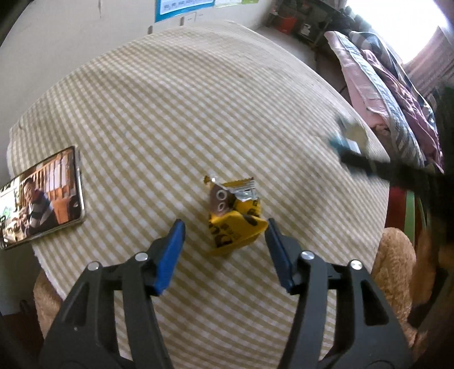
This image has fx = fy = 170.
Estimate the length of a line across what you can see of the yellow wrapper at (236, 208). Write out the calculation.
Physical span ≈ 4.6 cm
Endpoints: (234, 181), (239, 248)
Span in pixels = √((239 − 234)² + (248 − 181)²) = 67 px
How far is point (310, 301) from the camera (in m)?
0.047
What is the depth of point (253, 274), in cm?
13.0
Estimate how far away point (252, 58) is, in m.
0.248
